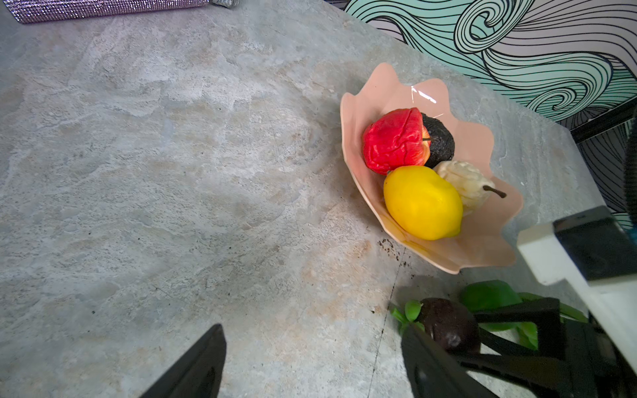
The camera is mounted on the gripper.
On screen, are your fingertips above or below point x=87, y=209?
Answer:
Below.
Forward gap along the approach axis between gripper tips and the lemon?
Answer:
Approx. 5.3 in.
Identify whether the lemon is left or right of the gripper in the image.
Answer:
Right.
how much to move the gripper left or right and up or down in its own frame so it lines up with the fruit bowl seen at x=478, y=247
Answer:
Right 7.4 in, then down 2.5 in.
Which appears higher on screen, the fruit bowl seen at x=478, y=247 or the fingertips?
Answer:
The fruit bowl seen at x=478, y=247.
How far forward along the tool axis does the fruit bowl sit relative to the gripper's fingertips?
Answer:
Approx. 5.5 in.
